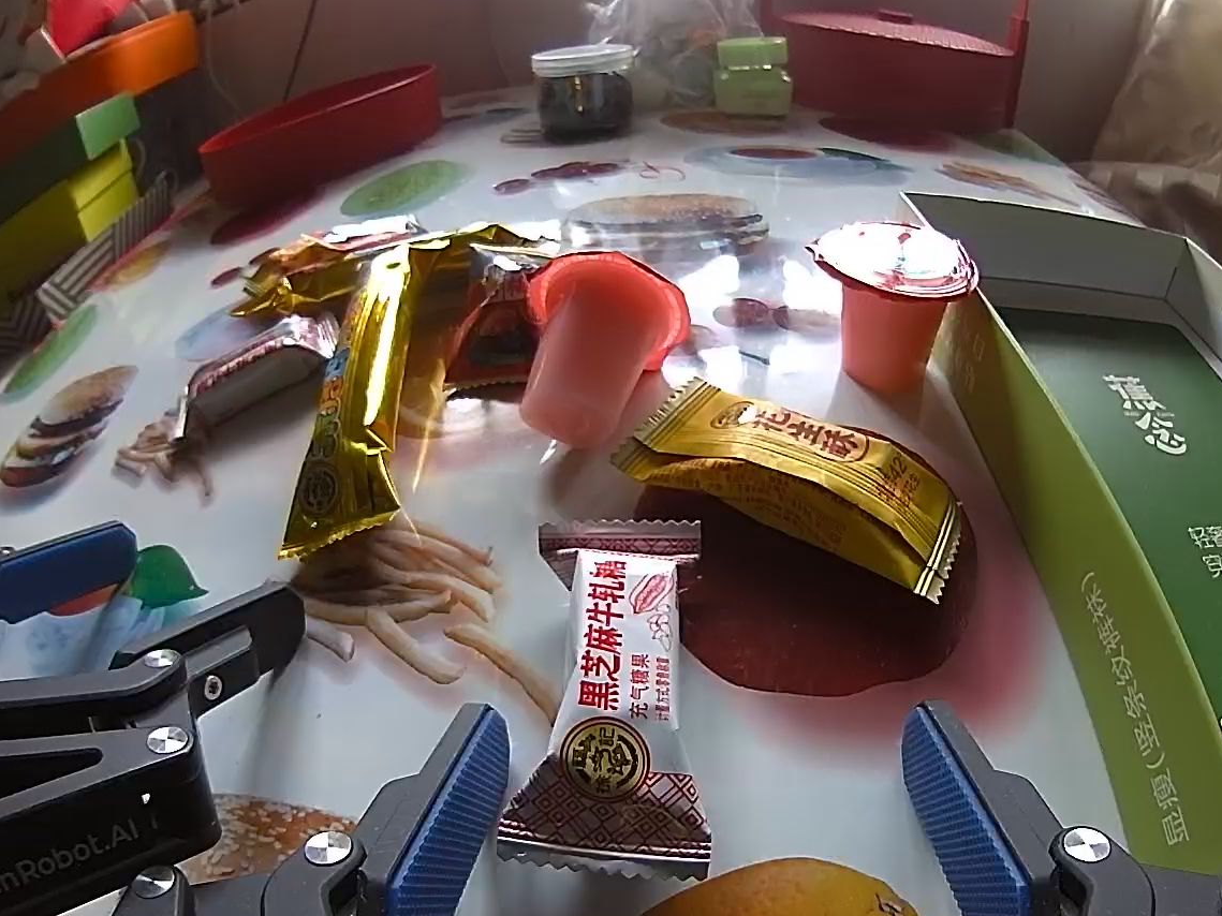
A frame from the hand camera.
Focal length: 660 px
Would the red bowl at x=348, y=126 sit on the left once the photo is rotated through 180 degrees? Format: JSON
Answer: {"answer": "no"}
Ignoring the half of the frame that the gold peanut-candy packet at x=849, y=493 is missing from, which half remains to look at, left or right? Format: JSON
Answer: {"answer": "right"}
